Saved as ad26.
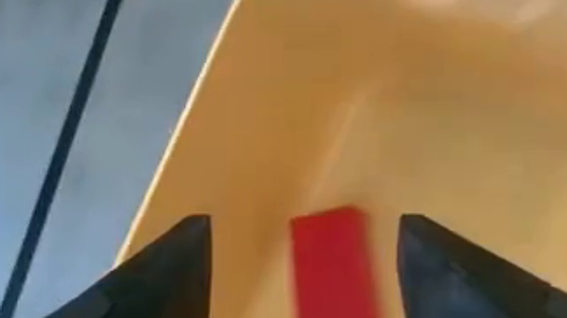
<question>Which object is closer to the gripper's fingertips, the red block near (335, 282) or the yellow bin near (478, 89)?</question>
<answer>red block</answer>
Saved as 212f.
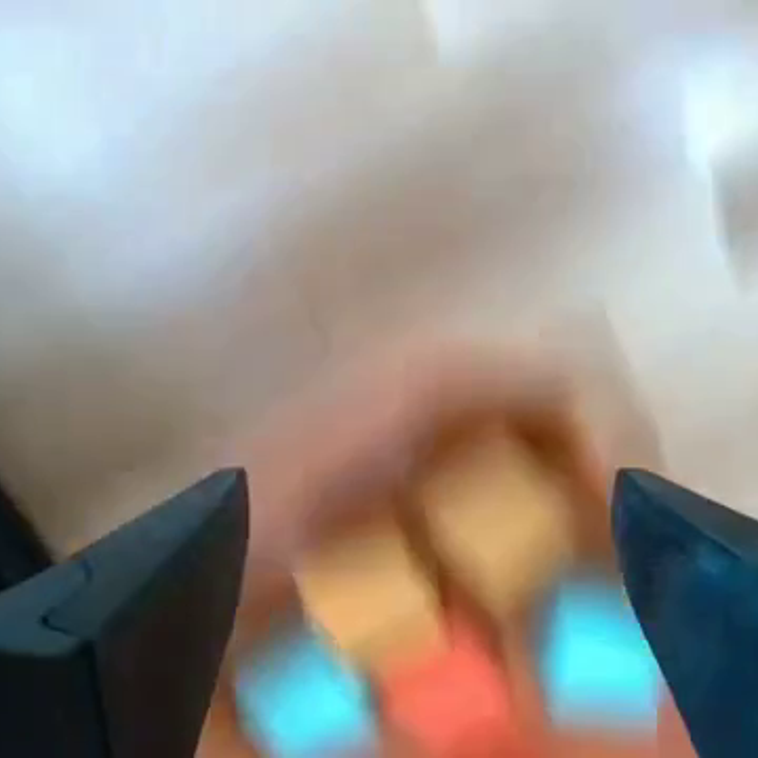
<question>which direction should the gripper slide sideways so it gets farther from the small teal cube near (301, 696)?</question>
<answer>right</answer>
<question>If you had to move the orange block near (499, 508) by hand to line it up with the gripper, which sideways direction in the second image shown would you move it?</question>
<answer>left</answer>
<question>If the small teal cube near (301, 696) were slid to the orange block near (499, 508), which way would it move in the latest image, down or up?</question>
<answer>up</answer>
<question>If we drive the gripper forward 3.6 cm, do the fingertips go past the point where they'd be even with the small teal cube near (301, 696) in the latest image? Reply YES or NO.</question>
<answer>NO</answer>
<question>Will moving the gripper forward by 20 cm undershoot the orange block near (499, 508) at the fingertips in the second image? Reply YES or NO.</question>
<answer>NO</answer>
